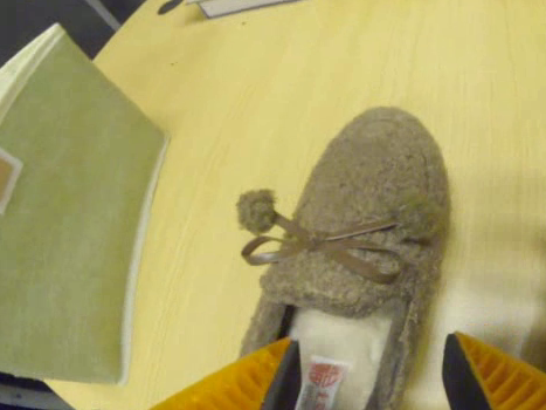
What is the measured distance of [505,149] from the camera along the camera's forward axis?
205 millimetres

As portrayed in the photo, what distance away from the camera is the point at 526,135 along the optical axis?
0.660 ft

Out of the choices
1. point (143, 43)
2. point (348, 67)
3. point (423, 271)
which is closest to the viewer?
point (423, 271)

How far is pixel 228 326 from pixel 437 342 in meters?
0.132

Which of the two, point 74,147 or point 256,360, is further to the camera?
point 74,147

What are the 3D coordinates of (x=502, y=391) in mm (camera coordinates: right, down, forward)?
(64, 67, 84)

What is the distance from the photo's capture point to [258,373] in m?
0.121

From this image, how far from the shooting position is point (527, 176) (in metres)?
0.189

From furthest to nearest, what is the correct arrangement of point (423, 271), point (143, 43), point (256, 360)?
point (143, 43), point (423, 271), point (256, 360)

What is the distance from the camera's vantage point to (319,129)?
0.940 ft

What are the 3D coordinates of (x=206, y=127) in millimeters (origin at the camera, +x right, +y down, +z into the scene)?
(-67, -85, 357)

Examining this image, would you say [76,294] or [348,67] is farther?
[348,67]

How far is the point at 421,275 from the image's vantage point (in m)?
0.152

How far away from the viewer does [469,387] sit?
94 mm

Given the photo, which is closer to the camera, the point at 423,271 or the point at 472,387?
the point at 472,387

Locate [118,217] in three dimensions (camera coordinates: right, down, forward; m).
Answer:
(-0.132, 0.013, 0.299)

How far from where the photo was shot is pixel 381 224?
0.522 feet

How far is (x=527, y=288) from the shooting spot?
0.523ft

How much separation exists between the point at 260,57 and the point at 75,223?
0.269 metres

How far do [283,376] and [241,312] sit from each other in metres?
0.124

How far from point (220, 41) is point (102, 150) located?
0.840 feet

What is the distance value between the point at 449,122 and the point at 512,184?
2.83 inches
